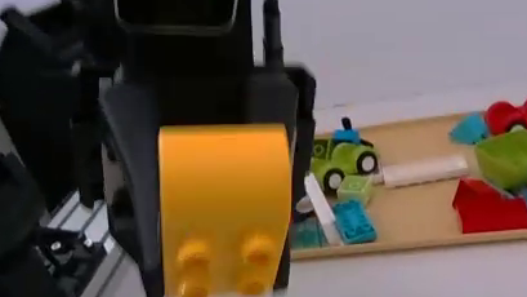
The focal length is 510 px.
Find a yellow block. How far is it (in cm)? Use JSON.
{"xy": [224, 176], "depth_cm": 11.9}
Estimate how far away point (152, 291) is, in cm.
14.1
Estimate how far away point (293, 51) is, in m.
0.827
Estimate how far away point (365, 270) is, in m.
0.491
